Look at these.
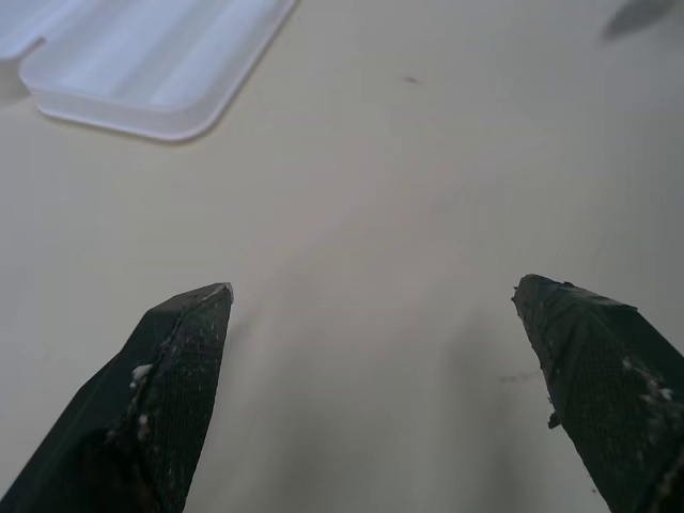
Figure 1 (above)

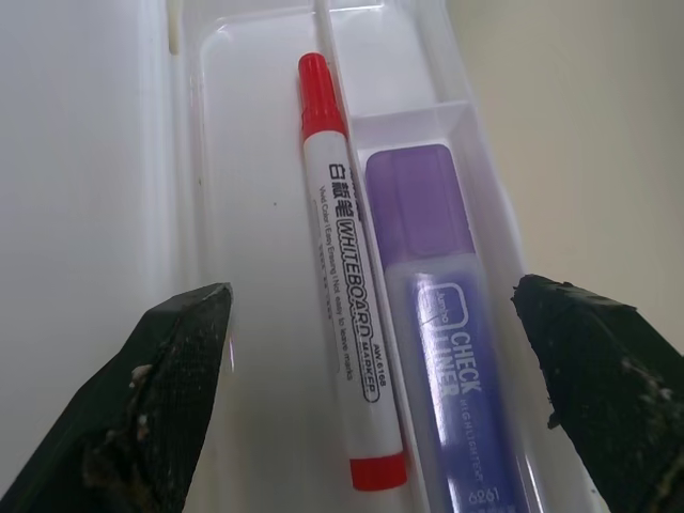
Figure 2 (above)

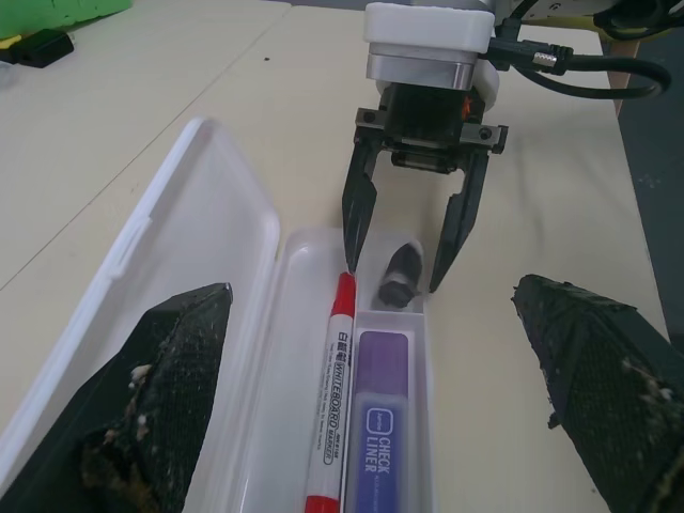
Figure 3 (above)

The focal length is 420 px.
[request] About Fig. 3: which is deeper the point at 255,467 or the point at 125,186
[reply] point at 125,186
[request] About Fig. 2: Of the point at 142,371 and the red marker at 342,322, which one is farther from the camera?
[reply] red marker at 342,322
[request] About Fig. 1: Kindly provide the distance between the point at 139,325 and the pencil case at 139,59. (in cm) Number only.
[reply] 20.9
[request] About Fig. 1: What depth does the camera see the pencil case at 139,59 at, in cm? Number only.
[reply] 22.6
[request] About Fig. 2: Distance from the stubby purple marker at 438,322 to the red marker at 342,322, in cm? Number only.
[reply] 2.4
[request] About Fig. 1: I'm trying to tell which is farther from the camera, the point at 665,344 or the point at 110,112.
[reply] point at 110,112
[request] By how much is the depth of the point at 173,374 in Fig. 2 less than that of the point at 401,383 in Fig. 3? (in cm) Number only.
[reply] 12.8
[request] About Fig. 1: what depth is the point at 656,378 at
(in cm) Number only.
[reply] 6.1
